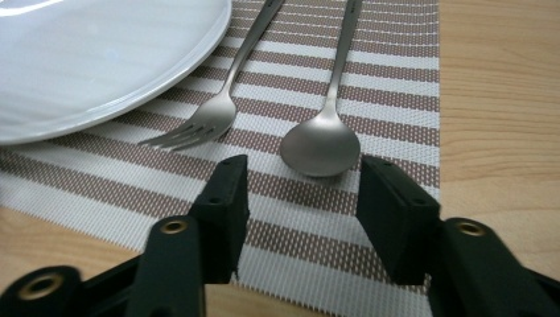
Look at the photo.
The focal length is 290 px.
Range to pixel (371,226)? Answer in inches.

roughly 3.4 inches

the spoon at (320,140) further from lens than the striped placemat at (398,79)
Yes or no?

no

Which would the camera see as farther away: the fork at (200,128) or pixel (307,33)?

pixel (307,33)

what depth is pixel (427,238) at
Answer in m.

roughly 0.068 meters

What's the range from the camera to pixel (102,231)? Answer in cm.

roughly 12.3 centimeters

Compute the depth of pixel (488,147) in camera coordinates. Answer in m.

roughly 0.133 meters

